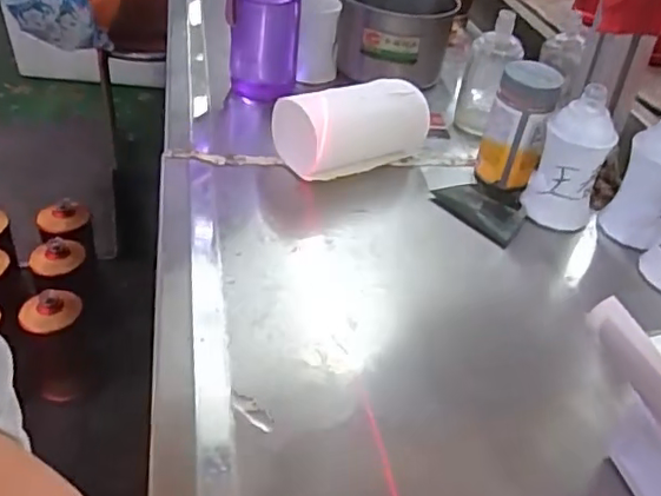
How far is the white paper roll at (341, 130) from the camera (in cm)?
61.8
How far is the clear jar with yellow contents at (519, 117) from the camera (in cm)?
60.7
